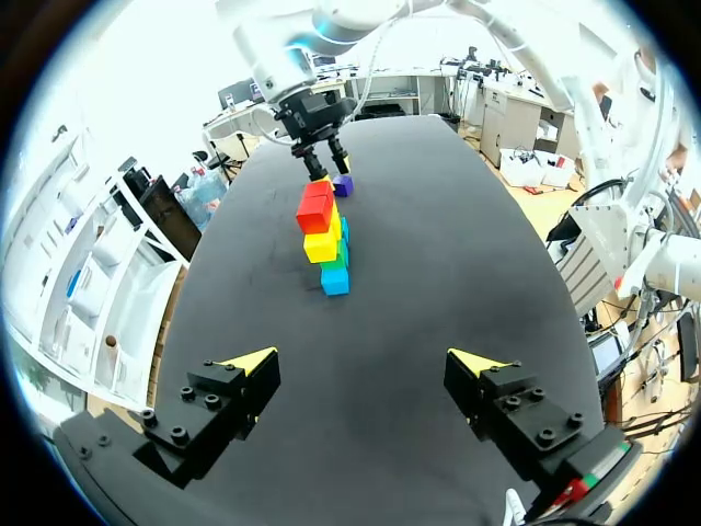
How long would a straight line from the blue cube located at (334,279) to the purple cube located at (342,181) be? I need it in centimetres. Digits only. Answer: 22.3
How broad is the yellow cube located at (320,246)? I need it in centimetres. Digits only. Answer: 3.5
Give me the range from the camera to the blue cube located at (334,279). I need it in centimetres. Digits only. Answer: 28.9
